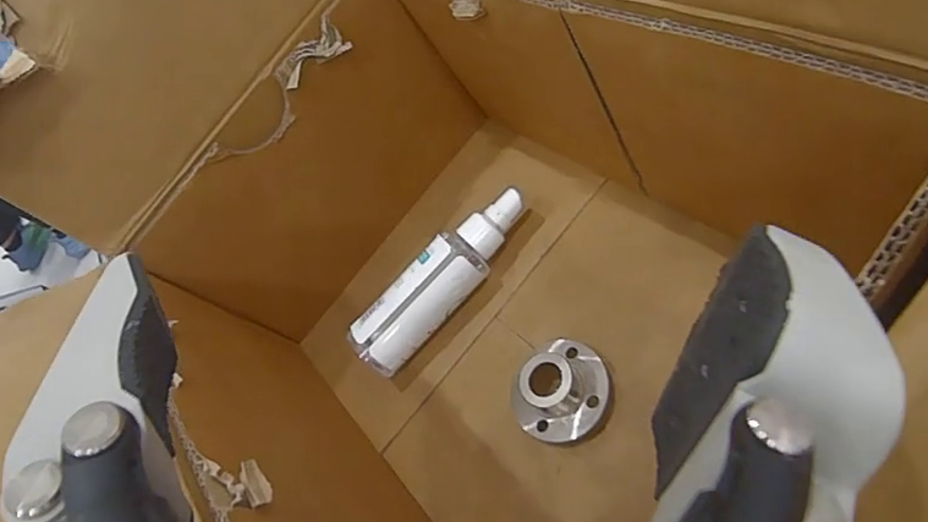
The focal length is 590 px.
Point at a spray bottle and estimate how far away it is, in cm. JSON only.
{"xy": [433, 284], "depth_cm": 34.6}
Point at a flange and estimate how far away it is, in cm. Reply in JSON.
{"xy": [560, 391], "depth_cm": 29.1}
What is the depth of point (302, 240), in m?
0.393
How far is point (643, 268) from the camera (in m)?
0.322
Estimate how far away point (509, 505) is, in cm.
30.1
